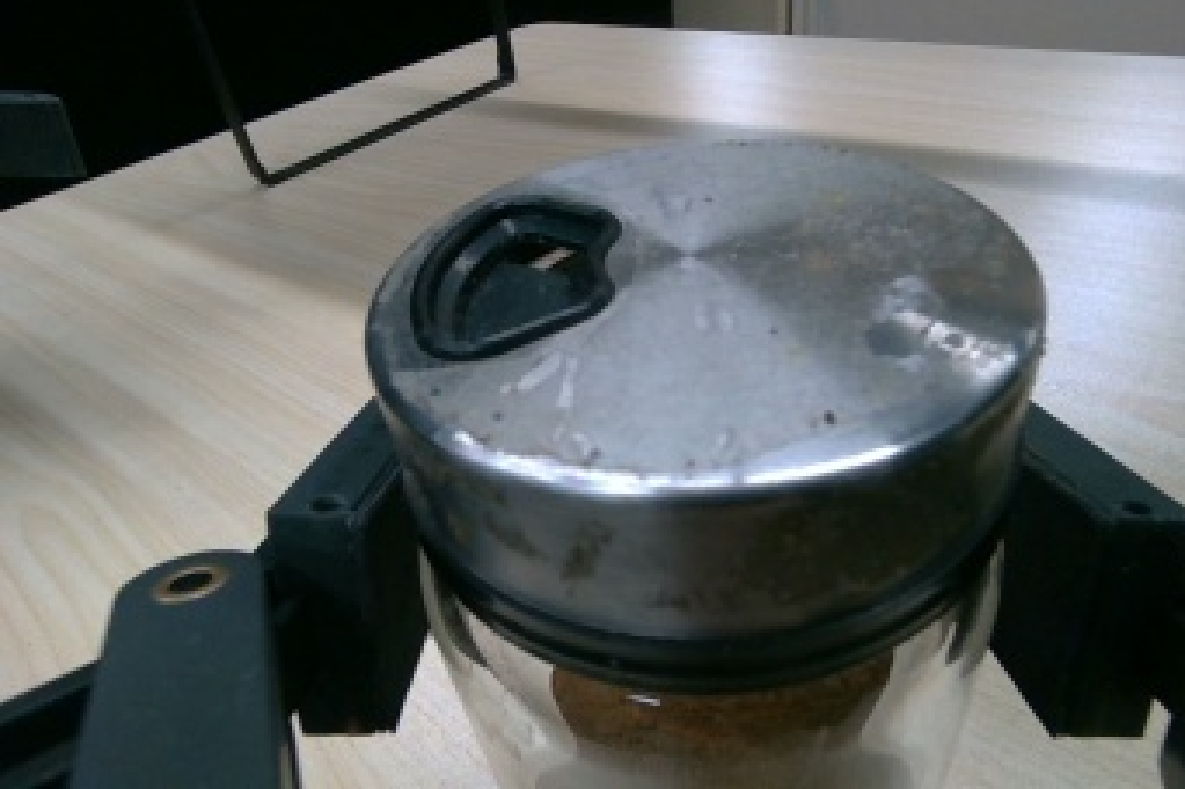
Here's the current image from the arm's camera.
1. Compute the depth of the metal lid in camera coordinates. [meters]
Around 0.047m.
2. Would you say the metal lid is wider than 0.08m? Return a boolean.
False
